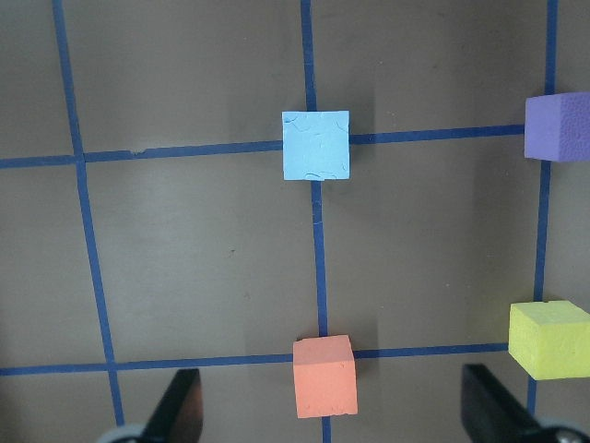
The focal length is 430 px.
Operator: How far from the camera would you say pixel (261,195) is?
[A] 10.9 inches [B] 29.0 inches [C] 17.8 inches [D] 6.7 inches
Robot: C
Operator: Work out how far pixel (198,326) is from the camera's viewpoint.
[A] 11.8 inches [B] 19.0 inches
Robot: B
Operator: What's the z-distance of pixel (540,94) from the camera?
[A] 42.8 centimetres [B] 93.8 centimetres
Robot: A
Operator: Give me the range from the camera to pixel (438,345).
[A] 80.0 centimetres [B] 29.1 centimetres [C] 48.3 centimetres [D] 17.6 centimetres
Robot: C
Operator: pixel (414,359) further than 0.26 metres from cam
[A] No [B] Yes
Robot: B
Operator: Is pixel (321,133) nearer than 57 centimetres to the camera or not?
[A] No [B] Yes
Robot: B
